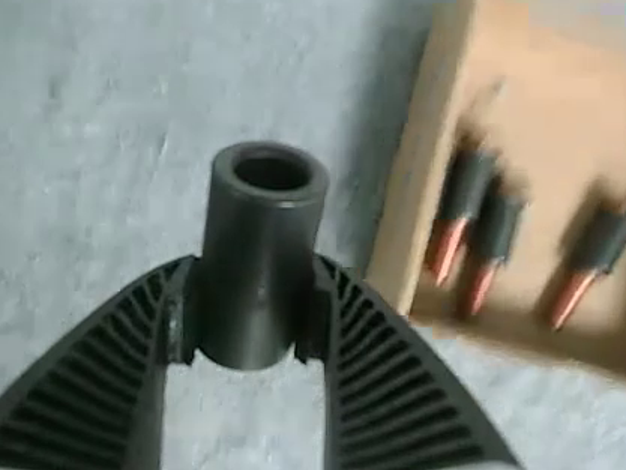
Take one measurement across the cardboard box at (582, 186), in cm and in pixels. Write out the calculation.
Real size ≈ 16.6 cm
Edges: (542, 358), (620, 30)
Apparent size = sqrt((620 - 542)^2 + (358 - 30)^2) = 337 px
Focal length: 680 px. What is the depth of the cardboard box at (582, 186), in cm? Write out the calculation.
Depth = focal length * real size / apparent size = 680 * 16.6 / 337 = 33.5 cm
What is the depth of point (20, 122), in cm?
28.9
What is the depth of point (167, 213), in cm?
29.5
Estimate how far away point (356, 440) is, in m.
0.083
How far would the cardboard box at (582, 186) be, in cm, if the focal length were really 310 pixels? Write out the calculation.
Depth = focal length * real size / apparent size = 310 * 16.6 / 337 = 15.3 cm
